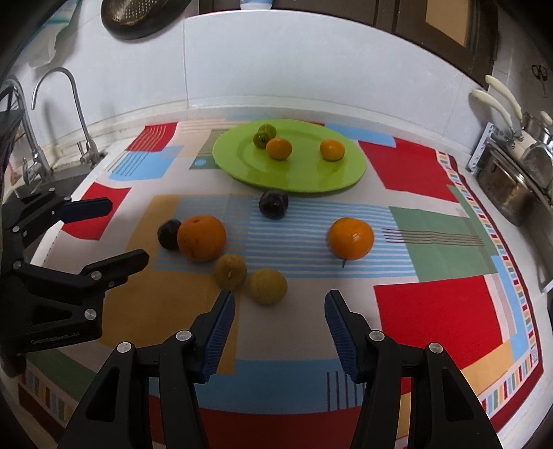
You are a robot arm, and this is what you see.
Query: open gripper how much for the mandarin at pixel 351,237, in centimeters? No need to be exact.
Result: Something like 4 cm.
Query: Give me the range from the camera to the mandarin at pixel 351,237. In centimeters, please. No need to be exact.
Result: Roughly 17 cm.
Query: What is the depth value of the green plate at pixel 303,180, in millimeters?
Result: 250 mm from the camera.
